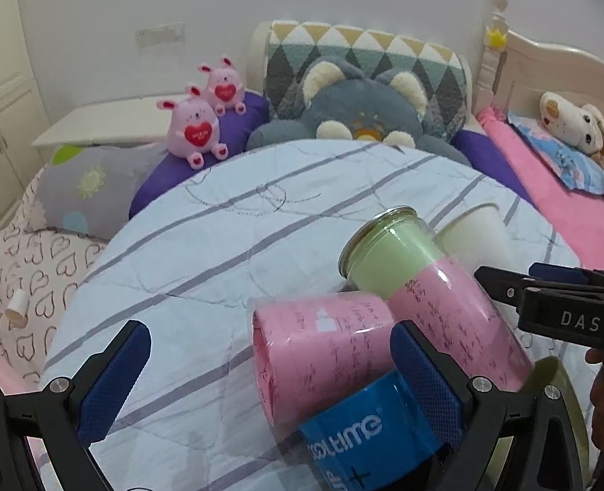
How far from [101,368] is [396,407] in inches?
4.19

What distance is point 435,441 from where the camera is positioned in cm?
8.9

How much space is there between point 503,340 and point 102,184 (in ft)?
3.13

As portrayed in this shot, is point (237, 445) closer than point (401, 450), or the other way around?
point (401, 450)

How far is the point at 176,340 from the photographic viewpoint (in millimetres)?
167

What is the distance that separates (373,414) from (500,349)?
0.07m

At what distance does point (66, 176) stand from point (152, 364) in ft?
3.10

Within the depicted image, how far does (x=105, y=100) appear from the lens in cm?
108.0

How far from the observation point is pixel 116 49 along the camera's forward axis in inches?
34.63

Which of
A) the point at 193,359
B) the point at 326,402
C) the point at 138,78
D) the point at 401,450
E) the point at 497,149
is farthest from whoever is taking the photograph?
the point at 138,78

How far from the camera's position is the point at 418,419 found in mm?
95

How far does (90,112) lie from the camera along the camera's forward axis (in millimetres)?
1008

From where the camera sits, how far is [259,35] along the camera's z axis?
0.75 meters

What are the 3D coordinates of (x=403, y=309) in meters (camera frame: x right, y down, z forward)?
(0.053, 0.033, 0.142)

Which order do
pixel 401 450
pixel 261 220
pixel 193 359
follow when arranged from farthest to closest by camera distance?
pixel 261 220, pixel 193 359, pixel 401 450

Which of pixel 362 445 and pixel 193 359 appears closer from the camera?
pixel 362 445

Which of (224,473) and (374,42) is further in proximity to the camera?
(374,42)

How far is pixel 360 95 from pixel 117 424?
80.6cm

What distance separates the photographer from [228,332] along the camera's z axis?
0.578 ft

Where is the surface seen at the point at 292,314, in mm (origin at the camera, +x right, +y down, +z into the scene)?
(-4, 30, 126)

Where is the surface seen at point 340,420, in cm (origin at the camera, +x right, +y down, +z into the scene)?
(1.7, 6.8, 9.9)

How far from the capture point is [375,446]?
0.09 meters

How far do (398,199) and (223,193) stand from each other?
17.0 centimetres
